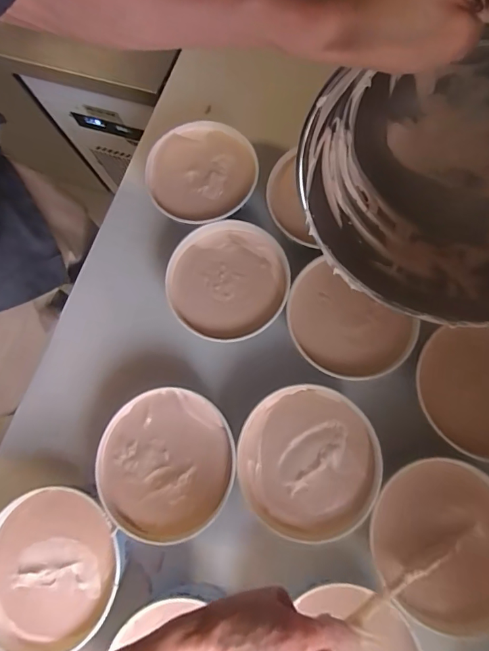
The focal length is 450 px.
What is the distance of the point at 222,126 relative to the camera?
608 millimetres

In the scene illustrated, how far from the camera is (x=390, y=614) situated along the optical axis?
51.6 cm

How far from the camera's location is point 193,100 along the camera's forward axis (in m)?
0.696

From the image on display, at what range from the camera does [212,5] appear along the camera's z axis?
0.815ft

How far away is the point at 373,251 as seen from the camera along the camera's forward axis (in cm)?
41.6

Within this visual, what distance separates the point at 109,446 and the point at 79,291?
261 millimetres

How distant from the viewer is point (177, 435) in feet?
1.831

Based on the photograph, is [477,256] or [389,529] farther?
[389,529]

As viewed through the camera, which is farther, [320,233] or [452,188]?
[452,188]

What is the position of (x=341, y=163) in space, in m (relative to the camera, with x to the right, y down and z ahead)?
(0.095, -0.161, 0.405)

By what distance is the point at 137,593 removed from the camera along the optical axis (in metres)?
0.580

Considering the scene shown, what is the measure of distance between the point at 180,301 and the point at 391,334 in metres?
0.269

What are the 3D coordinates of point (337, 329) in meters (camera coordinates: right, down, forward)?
(0.118, -0.004, 0.564)

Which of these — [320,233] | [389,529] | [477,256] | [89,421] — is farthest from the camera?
[89,421]

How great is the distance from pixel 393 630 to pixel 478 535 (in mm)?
129

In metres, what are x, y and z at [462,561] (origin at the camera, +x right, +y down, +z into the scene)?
(0.228, 0.233, 0.511)

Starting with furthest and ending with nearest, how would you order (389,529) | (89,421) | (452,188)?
(89,421) → (389,529) → (452,188)

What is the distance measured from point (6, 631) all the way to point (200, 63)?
0.757 metres

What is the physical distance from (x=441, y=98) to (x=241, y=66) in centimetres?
32.5

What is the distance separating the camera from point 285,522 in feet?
1.773

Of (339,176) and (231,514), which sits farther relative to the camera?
(231,514)

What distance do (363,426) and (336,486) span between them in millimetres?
71

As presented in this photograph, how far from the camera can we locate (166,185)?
613mm
